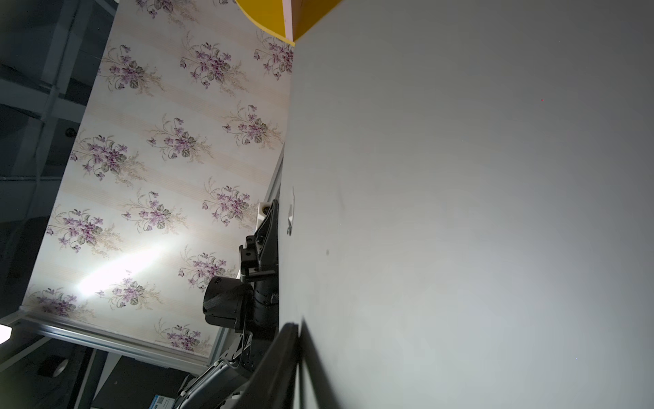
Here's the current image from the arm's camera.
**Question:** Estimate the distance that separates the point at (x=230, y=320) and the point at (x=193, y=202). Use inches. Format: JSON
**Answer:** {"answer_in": 18.1}

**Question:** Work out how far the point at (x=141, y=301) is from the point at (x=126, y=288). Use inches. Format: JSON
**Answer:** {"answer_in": 2.2}

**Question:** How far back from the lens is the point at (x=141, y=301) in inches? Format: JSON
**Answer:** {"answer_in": 27.9}

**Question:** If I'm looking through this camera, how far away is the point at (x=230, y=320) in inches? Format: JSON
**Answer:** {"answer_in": 14.6}

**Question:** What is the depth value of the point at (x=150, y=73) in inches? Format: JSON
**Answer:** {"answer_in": 25.8}

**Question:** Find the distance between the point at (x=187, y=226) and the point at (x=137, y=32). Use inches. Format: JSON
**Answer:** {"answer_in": 20.7}

